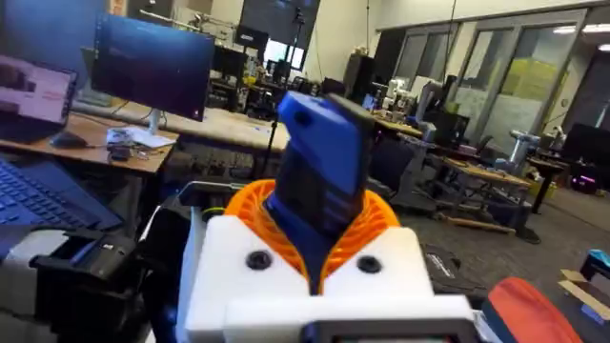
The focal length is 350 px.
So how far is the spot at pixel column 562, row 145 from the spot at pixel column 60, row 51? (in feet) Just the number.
21.5
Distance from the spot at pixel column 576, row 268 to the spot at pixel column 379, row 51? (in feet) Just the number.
18.3
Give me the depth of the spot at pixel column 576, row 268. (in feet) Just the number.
14.0
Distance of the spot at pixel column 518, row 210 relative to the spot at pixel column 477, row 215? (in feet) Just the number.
1.7
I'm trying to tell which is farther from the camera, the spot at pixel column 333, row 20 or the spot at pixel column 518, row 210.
spot at pixel column 333, row 20
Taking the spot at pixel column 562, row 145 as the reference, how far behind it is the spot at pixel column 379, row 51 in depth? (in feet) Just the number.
8.0
